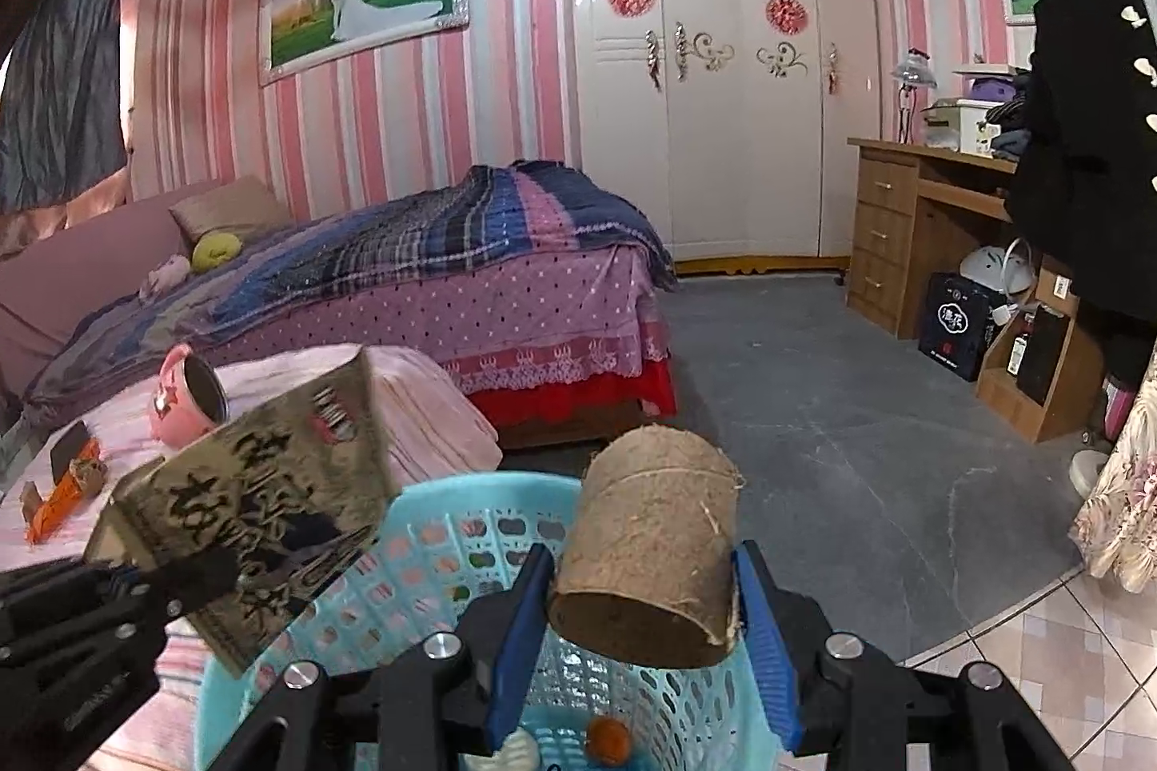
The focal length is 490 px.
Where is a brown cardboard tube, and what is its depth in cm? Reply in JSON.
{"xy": [645, 590], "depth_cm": 10.8}
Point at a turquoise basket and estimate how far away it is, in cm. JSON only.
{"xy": [454, 540], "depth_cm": 26.5}
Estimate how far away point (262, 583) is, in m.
0.137
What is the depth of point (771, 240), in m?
2.310
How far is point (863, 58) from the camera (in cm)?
183.0
